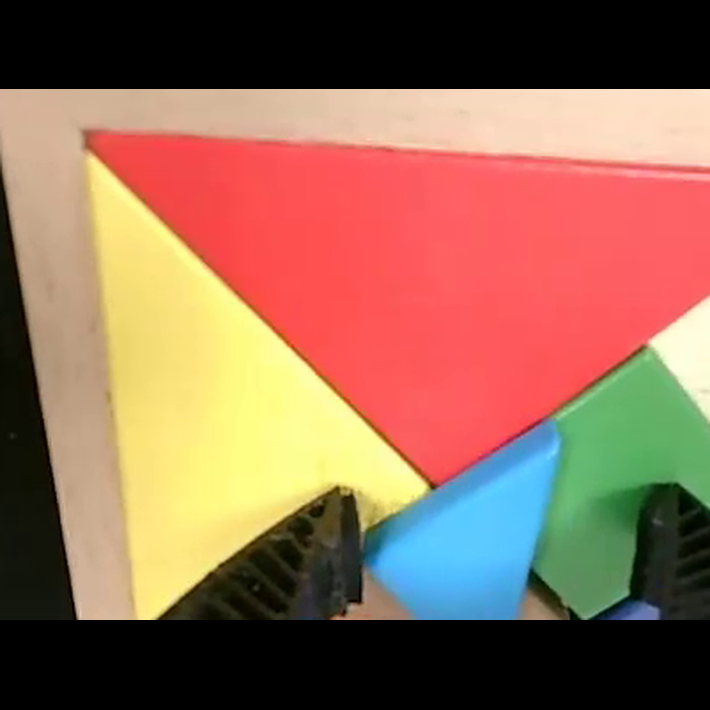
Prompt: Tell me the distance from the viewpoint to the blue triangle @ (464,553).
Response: 11.8 cm.

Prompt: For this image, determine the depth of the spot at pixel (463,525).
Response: 11.6 cm.

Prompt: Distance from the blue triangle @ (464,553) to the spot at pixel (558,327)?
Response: 3.7 cm.

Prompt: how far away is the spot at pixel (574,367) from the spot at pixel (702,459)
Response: 2.5 cm.

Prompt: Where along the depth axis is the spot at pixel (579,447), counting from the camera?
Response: 11.6 cm.

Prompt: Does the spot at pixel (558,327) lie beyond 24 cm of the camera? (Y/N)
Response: N.

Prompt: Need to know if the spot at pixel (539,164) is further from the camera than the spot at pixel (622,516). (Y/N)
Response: N.

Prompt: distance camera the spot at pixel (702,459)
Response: 11.6 cm.

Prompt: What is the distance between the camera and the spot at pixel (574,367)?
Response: 11.2 cm.

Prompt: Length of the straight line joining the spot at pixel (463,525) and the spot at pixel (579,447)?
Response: 2.1 cm.

